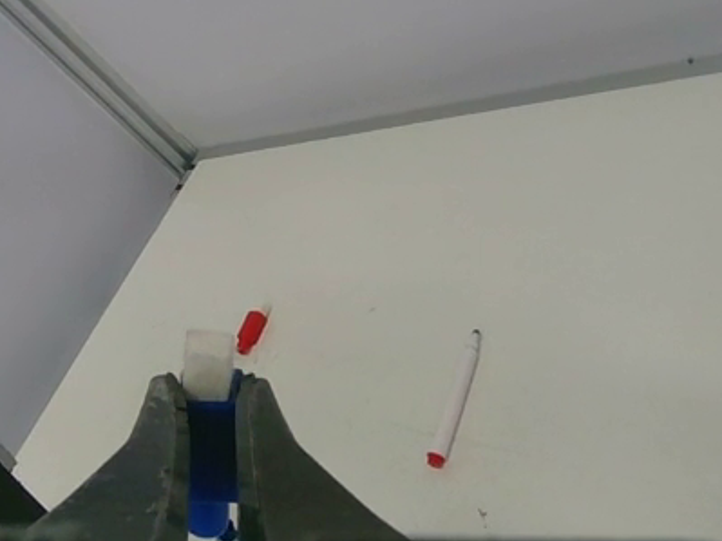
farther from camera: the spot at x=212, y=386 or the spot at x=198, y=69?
The spot at x=198, y=69
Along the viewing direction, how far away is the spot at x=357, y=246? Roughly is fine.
Approximately 59 cm
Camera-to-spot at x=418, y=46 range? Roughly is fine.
Approximately 61 cm
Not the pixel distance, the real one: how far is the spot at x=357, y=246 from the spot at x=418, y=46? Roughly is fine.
Approximately 16 cm
